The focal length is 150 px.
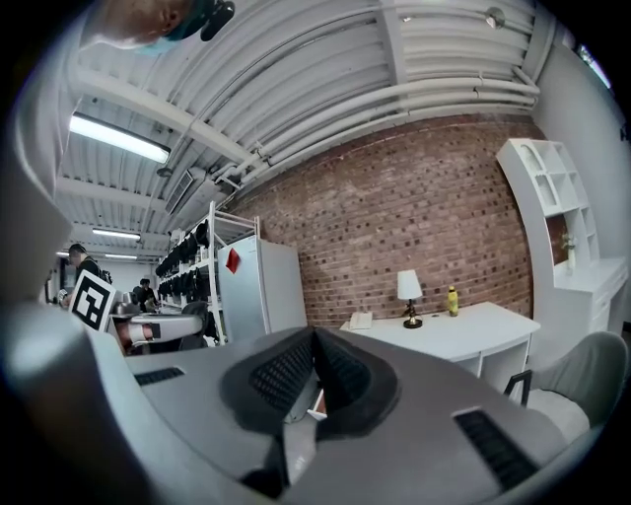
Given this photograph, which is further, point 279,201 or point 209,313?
point 279,201

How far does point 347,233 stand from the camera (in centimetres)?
133.2

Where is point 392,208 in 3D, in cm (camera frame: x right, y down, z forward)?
(64.1, -37.2, 118.0)

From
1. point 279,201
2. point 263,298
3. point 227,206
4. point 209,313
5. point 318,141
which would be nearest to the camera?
point 263,298

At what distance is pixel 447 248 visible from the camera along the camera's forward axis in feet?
3.18

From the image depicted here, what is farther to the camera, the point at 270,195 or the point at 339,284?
the point at 270,195

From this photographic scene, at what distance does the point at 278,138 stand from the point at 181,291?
187.1 cm

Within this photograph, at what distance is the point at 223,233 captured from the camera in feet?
5.44

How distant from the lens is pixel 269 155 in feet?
4.93

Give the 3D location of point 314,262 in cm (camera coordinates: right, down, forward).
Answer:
(-4.4, 10.9, 144.8)

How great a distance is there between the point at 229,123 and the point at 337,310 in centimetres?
237.2

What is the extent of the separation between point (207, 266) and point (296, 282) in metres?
0.85

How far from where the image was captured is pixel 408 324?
85.0cm

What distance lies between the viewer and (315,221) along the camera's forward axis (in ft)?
4.87

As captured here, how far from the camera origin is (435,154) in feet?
3.38

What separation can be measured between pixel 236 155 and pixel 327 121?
45.82 inches

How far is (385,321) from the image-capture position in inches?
42.51
